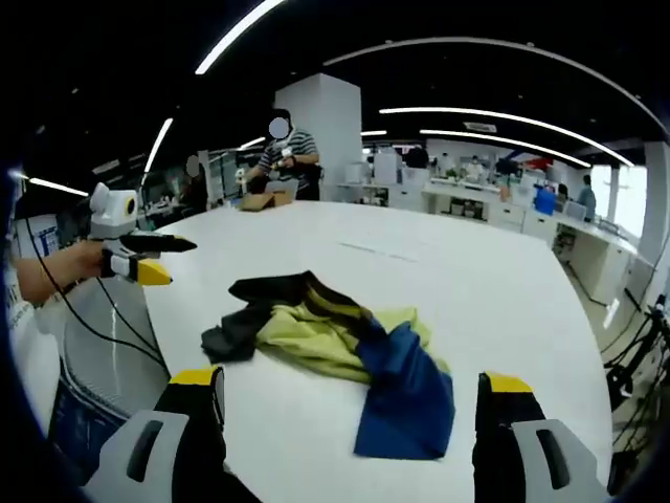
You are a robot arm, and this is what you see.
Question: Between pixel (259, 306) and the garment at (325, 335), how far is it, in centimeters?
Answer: 12.1

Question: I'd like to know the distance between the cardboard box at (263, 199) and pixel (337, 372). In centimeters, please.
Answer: 133.3

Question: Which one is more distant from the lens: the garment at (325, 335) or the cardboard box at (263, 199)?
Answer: cardboard box

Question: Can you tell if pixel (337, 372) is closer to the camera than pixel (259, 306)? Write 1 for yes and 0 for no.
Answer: 1

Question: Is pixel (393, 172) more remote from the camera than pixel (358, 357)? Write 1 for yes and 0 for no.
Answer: 1

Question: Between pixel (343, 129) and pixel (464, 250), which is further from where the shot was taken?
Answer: pixel (343, 129)

